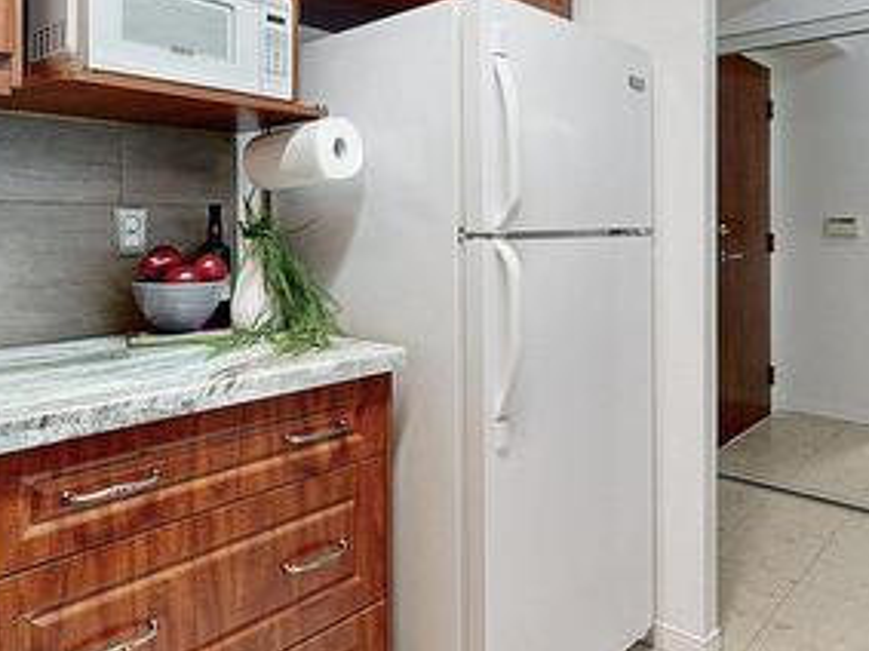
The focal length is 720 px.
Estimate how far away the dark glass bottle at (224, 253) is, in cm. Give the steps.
Endpoints: (210, 204), (224, 328)
Physical span ≈ 32.4 cm
Apparent span = √((224 − 210)² + (328 − 204)²) = 125 px
Distance = focal length × physical span / apparent span = 720 × 32.4 / 125 = 186.6 cm
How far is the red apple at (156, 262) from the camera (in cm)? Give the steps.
Endpoints: (136, 262), (180, 262)
Physical span ≈ 10.3 cm
Apparent span = 180 − 136 = 44 px
Distance = focal length × physical span / apparent span = 720 × 10.3 / 44 = 168.5 cm
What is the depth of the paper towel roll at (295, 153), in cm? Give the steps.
Endpoints: (241, 163), (363, 144)
Physical span ≈ 27.7 cm
Apparent span = √((363 − 241)² + (163 − 144)²) = 123 px
Distance = focal length × physical span / apparent span = 720 × 27.7 / 123 = 162.1 cm
